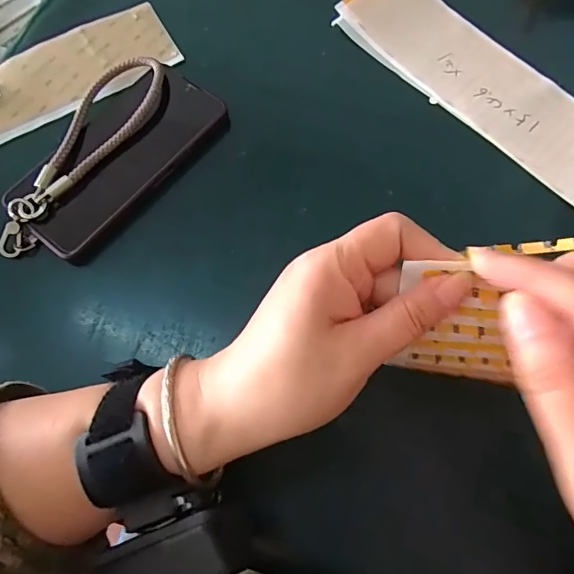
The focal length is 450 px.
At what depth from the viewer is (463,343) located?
210 millimetres

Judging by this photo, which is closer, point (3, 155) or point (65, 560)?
point (65, 560)

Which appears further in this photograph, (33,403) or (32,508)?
(33,403)

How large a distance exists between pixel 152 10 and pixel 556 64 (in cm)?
46.0

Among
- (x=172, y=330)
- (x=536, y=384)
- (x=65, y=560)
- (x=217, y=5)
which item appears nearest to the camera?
(x=536, y=384)

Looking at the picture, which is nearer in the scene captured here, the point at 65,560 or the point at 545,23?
the point at 65,560

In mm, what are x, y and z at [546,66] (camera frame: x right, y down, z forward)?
(315, -268, 514)

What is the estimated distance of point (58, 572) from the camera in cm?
21.8

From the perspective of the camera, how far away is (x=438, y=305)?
19.0cm

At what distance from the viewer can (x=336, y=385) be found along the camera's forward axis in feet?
0.601

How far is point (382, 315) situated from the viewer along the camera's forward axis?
188 mm

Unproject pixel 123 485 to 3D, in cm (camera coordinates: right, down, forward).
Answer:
(-7.2, 8.7, 20.7)

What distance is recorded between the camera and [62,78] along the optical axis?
0.371m

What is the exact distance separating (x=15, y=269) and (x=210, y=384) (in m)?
0.214

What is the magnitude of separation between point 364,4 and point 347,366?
33.9cm

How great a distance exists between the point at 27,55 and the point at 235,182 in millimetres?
217

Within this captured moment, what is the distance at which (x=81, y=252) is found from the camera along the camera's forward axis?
31.6 cm

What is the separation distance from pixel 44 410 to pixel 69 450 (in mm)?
32

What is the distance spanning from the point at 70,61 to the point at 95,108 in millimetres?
67

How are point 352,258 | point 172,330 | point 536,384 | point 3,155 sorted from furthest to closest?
point 3,155 → point 172,330 → point 352,258 → point 536,384

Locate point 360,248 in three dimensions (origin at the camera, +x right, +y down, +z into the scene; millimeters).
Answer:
(32, -17, 190)

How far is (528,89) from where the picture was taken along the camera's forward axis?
1.131 feet

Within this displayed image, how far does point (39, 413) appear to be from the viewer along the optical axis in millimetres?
225
